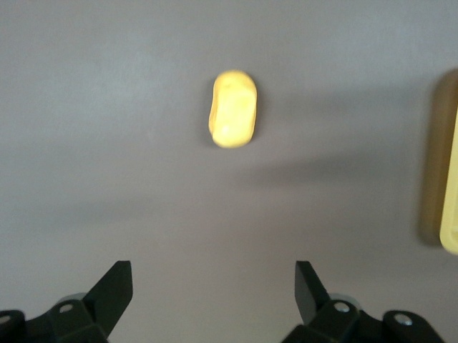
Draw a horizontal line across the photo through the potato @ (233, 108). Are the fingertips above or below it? below
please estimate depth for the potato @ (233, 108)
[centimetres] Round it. 32 cm
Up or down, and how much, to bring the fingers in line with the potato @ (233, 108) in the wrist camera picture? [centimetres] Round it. up 13 cm
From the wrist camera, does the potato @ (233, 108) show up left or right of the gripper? right
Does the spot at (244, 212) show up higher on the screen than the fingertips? yes
